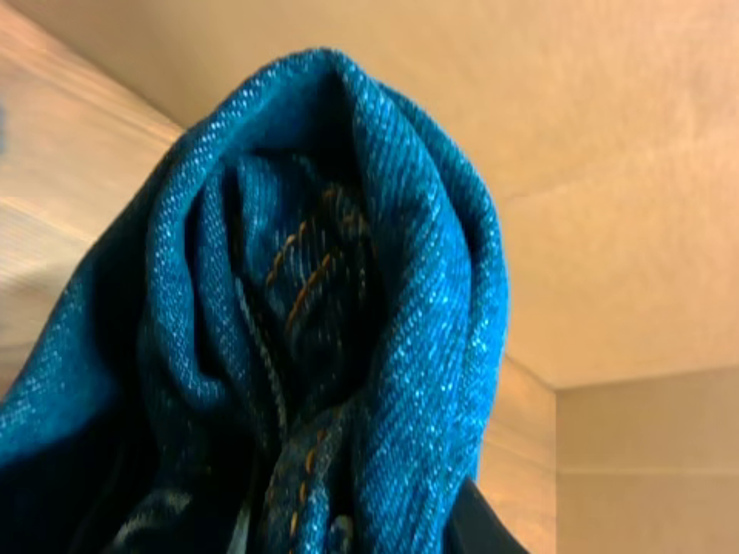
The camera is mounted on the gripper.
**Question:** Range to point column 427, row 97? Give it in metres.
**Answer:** 0.448 metres

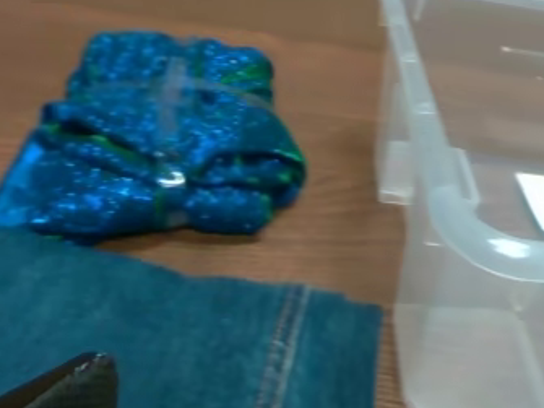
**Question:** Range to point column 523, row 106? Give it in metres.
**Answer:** 0.393 metres

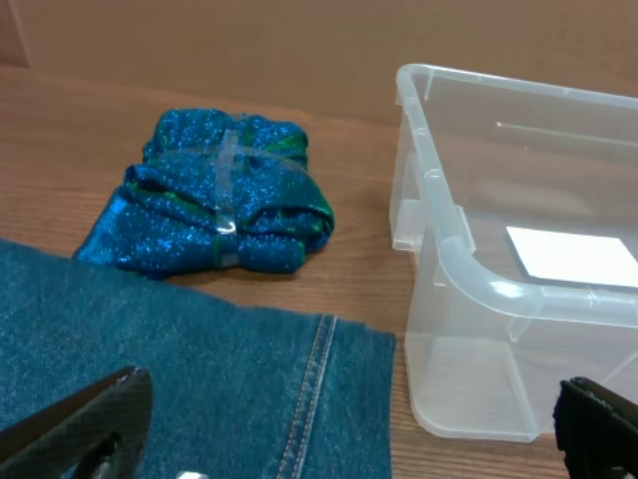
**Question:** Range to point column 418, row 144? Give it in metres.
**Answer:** 0.259 metres

